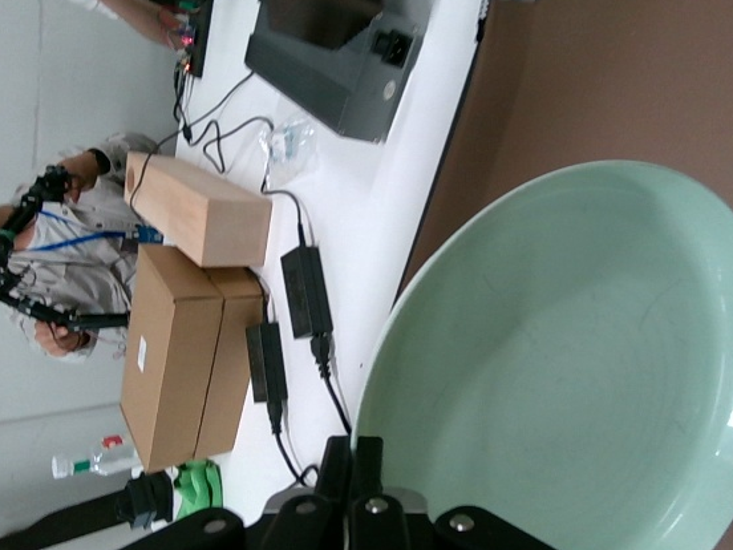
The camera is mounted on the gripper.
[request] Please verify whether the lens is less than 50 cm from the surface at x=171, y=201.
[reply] no
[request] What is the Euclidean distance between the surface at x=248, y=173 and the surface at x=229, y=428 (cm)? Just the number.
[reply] 38.8
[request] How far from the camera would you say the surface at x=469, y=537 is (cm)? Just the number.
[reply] 10.4
